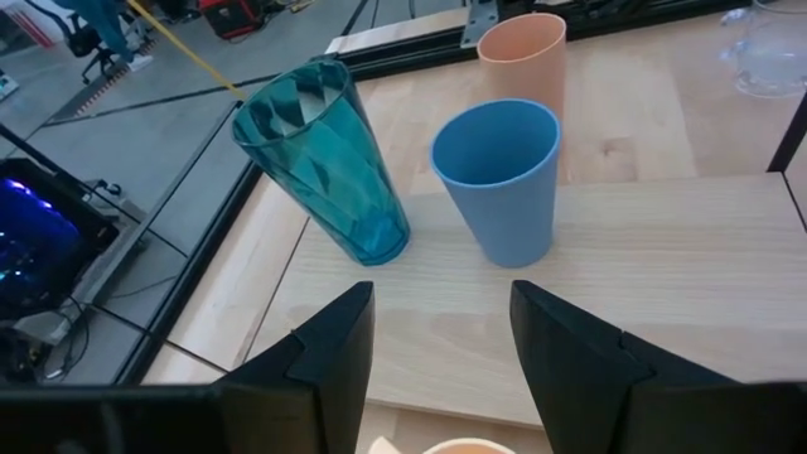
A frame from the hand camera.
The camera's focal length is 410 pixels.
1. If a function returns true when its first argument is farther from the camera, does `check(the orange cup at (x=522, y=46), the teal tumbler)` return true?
yes
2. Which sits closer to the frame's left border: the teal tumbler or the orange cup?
the teal tumbler
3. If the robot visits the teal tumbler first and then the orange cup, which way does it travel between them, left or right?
right
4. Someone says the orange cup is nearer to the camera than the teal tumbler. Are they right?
no
